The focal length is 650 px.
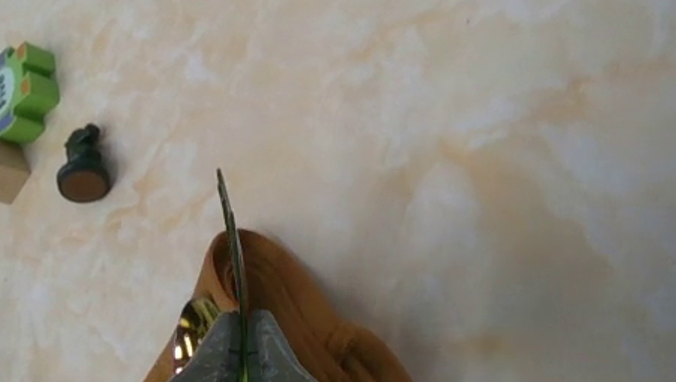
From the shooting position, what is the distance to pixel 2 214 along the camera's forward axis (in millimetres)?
358

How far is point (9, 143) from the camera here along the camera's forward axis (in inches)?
13.93

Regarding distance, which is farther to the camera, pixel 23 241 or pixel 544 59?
pixel 23 241

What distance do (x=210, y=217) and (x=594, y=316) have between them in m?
0.149

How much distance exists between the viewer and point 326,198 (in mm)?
233

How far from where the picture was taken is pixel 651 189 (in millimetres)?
178

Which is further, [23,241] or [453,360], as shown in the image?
[23,241]

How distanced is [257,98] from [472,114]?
9.3cm

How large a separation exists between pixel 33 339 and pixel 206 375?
258mm

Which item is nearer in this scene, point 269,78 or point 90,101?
point 269,78

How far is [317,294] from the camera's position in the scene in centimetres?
21.2

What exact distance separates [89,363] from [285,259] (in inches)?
5.05

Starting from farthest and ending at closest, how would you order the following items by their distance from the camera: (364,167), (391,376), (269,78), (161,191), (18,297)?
(18,297), (161,191), (269,78), (364,167), (391,376)

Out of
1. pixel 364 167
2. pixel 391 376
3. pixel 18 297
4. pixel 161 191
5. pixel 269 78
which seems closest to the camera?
pixel 391 376

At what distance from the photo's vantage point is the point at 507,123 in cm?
20.3

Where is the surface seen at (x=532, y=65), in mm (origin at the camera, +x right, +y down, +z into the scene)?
(57, -37, 203)

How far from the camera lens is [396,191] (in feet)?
0.716

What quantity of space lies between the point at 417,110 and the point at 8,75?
0.251m

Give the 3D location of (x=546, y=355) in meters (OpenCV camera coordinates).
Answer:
(0.056, 0.045, 0.180)

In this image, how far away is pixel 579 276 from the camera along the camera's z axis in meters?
0.181

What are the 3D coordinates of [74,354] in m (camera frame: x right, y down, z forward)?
(-0.126, 0.078, 0.292)

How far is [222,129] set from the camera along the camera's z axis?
0.271 meters

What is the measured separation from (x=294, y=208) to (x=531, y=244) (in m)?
0.087
